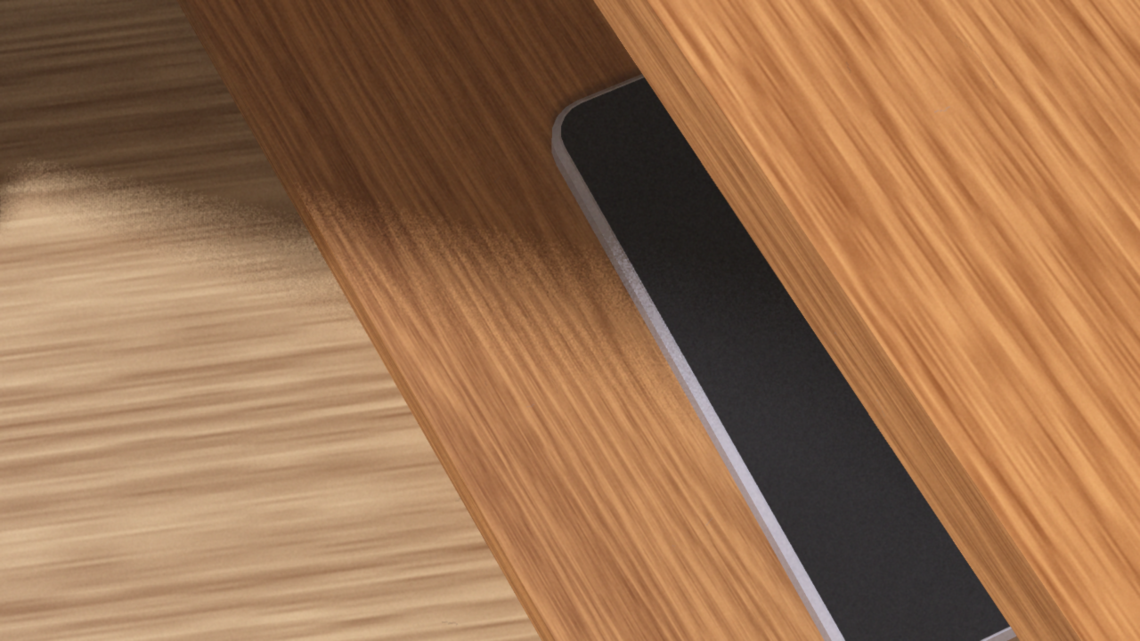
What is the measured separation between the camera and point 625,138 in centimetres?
53.1

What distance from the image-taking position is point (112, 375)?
52.8 cm

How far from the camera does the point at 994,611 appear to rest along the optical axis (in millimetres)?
481

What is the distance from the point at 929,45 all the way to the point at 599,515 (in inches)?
10.01

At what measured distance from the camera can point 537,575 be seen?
0.492 m

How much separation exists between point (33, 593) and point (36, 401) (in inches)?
1.77

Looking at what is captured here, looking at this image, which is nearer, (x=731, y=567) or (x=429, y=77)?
(x=731, y=567)

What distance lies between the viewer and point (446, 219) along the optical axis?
531mm

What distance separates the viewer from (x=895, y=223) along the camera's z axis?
24.6cm

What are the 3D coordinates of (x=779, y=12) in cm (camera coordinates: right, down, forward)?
(2.3, -3.3, 25.8)

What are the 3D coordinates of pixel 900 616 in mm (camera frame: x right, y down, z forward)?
(66, 59, 480)

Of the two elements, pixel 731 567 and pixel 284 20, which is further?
pixel 284 20

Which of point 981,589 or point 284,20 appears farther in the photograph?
point 284,20

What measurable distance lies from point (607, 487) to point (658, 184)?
2.77 inches

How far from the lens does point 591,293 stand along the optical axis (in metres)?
0.523

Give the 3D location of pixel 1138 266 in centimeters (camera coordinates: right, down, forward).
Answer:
(5.8, -0.5, 24.4)

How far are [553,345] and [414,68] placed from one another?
7.8 centimetres

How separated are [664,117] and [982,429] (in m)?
0.304

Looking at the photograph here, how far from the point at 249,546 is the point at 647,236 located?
108 millimetres

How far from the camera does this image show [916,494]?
0.492 metres

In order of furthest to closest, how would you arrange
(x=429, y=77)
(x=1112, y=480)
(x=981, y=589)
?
(x=429, y=77) → (x=981, y=589) → (x=1112, y=480)

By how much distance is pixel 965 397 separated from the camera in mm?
237

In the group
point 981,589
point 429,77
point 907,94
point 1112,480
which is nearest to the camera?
point 1112,480
